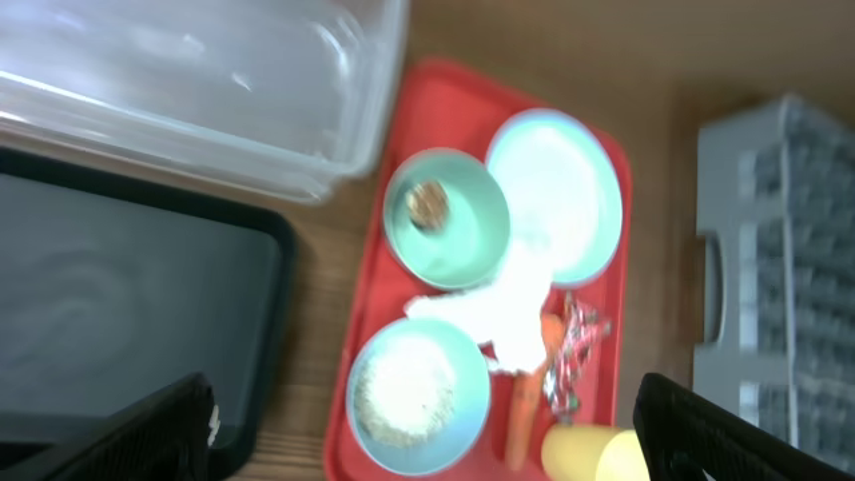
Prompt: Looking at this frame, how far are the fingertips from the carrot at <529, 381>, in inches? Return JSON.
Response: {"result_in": 12.7}

